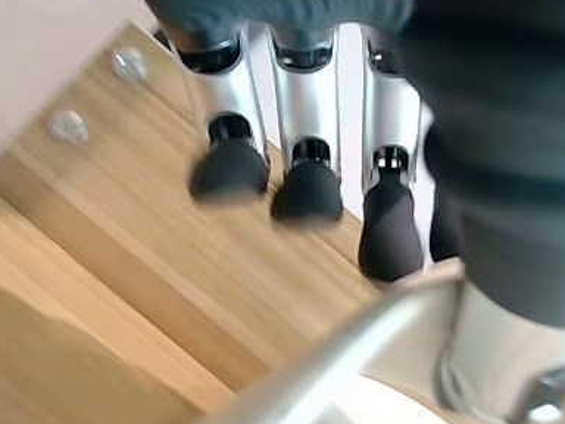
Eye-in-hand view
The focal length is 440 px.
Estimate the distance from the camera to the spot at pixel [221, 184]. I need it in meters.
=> 0.114 metres
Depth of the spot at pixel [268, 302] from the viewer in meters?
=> 0.136 metres
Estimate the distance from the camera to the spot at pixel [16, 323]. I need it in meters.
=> 0.092 metres
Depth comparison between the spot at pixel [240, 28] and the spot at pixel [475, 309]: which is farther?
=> The spot at pixel [240, 28]
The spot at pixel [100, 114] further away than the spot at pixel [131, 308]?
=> Yes
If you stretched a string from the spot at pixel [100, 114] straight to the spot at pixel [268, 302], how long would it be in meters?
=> 0.082 metres
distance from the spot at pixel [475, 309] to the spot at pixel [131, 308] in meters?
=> 0.098 metres
